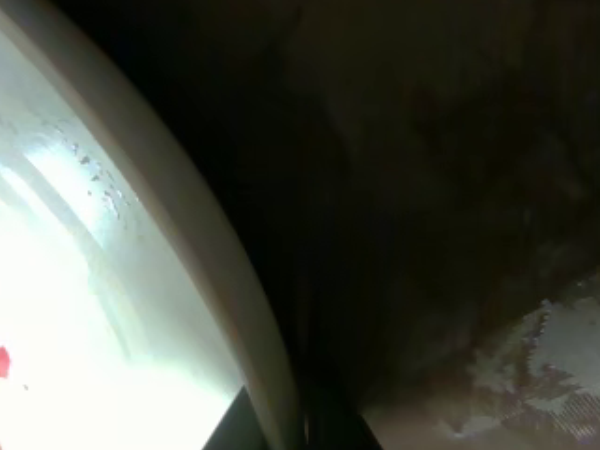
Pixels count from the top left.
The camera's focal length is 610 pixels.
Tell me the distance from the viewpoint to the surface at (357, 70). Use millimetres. That's 73 millimetres.
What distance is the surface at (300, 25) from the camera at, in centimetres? Estimated at 7 centimetres.
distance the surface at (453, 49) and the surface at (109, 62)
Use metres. I'd say 0.05 metres.
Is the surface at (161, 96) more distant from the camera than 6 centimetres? yes
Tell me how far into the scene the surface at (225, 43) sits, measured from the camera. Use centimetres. 8 centimetres from the camera.
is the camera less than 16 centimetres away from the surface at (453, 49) yes
